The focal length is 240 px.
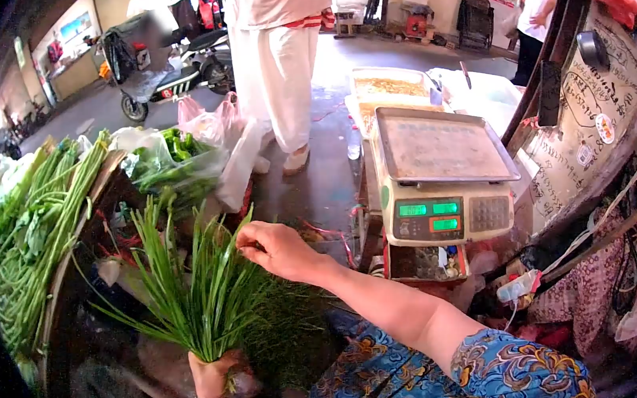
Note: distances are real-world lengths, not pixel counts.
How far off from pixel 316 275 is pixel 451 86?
3.076ft

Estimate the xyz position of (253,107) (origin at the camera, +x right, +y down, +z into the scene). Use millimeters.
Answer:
(-328, -444, 1116)

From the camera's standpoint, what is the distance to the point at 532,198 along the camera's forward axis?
18.94 inches

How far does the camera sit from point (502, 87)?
0.662m

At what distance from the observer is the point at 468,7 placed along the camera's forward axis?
6.317ft

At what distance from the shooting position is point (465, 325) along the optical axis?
0.262 m

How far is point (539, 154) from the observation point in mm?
432

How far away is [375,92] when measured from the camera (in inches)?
34.75

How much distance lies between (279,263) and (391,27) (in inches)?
118.39

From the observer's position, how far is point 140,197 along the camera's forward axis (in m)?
0.560

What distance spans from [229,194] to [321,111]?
3.069 feet

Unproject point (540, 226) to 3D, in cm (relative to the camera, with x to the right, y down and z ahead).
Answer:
(58.6, 8.7, 44.6)

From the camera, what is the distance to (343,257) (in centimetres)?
93.2

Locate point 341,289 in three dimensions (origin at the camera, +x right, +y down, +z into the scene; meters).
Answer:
(0.031, 0.128, 0.328)

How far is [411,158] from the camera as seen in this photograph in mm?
456

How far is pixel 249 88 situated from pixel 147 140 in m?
0.508
